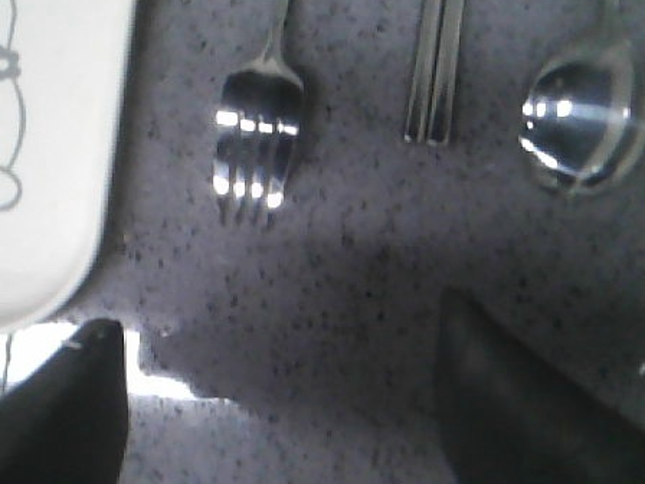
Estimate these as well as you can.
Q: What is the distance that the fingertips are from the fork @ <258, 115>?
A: The gap between the jaw tips and the fork @ <258, 115> is about 10.4 cm.
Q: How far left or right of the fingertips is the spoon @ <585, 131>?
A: The left/right gap between the gripper fingers and the spoon @ <585, 131> measures 8.9 cm to the right.
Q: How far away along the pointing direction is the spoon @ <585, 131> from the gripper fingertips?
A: For the fingertips to be even with the spoon @ <585, 131>, the arm must advance 10.5 cm.
